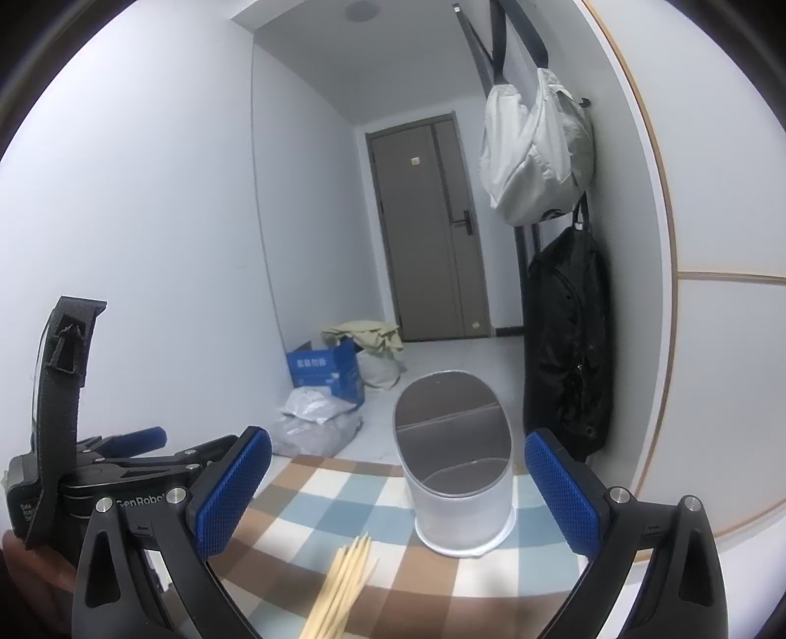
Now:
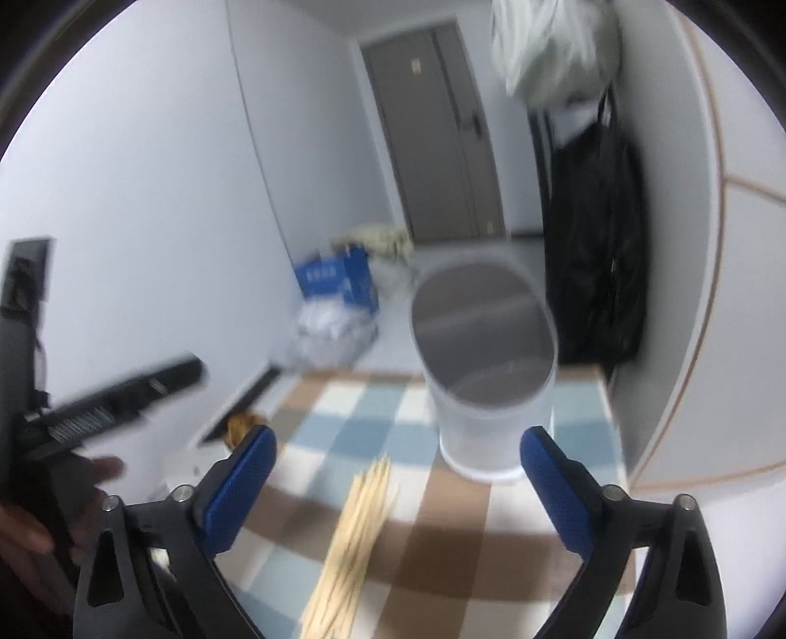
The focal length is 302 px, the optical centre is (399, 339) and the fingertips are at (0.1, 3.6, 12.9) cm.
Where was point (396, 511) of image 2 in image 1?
[374, 580]
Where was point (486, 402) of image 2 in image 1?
[454, 489]
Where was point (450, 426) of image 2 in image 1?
[424, 509]
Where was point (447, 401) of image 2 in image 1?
[422, 487]
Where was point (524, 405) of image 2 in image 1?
[484, 492]
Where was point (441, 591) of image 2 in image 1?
out of view
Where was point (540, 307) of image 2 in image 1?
[503, 413]
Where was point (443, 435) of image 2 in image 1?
[418, 518]
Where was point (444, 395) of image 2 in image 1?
[419, 483]
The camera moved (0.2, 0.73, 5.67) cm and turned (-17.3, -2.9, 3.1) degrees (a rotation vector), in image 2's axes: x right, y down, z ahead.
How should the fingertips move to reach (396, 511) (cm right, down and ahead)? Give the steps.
Match in image 1: (374, 580)
Lens distortion: too large to triangulate
Depth by eye ≈ 25.1 cm
Right of the camera ≈ -0.3 cm
Down from the camera ≈ 16.2 cm
From the fingertips = (right, down, depth) - fingertips = (-0.3, 16.2, 25.1) - (0.1, 3.6, 12.9) = (-0.4, 12.6, 12.2) cm
Between the fingers? no
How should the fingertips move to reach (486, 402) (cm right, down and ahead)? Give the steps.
Match in image 1: (454, 489)
Lens distortion: too large to triangulate
Depth by eye ≈ 21.7 cm
Right of the camera ≈ 6.5 cm
Down from the camera ≈ 4.7 cm
From the fingertips = (right, down, depth) - fingertips = (6.5, 4.7, 21.7) - (0.1, 3.6, 12.9) = (6.4, 1.1, 8.8) cm
Between the fingers? no
